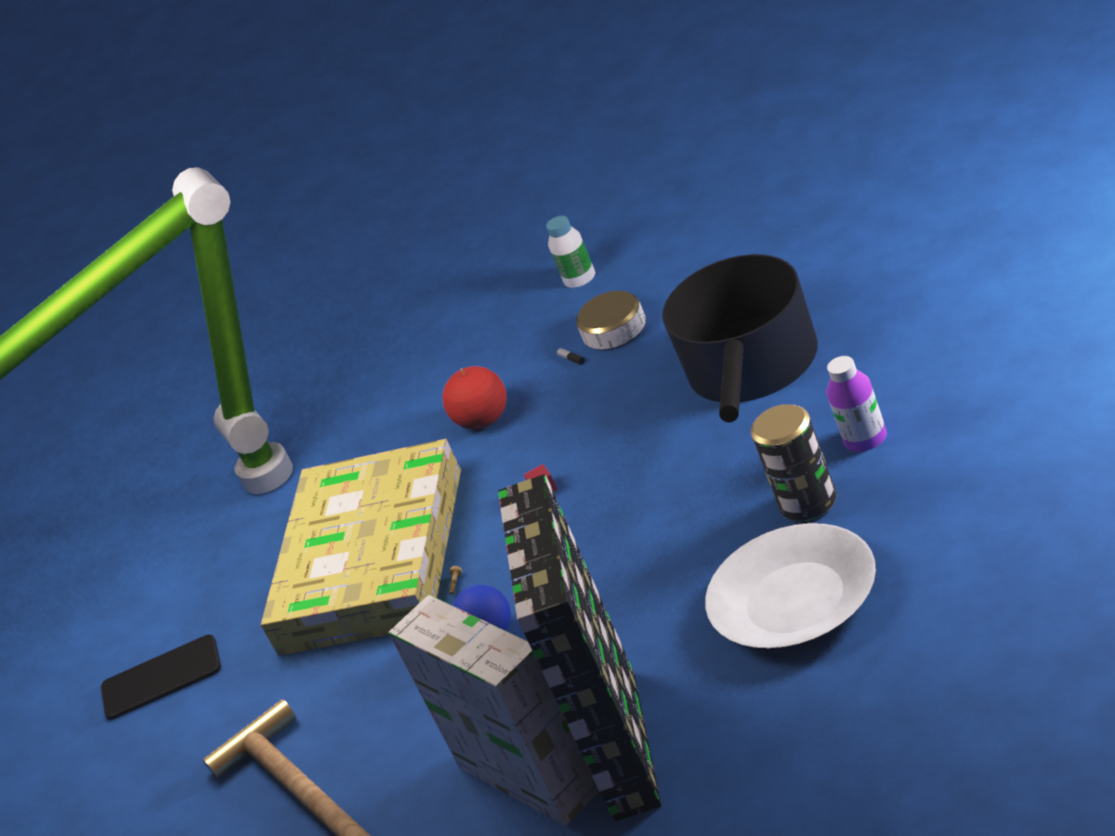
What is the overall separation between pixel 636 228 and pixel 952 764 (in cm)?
113.6

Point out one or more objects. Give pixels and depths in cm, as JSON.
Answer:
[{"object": "box", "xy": [361, 546], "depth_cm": 283.6}]

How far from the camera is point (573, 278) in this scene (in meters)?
3.197

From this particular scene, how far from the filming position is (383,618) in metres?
2.762

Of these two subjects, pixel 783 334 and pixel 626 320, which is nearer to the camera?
pixel 783 334

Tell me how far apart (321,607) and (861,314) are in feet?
2.452

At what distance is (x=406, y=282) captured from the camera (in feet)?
11.018

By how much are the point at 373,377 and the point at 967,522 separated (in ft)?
3.041

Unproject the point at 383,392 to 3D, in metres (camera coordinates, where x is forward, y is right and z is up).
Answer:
(3.167, -0.228, 0.033)

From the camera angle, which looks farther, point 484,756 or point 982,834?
point 484,756

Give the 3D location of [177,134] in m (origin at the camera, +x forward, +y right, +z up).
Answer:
(3.955, -0.621, 0.463)

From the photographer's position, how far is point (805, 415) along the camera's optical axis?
2632 mm

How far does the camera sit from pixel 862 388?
8.871 ft

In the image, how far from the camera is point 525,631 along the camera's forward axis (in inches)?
89.49

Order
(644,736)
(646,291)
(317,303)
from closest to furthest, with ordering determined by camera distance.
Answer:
(644,736)
(646,291)
(317,303)

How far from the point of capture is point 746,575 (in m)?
2.634

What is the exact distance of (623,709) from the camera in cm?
238.7

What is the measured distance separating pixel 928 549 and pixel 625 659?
0.344 m
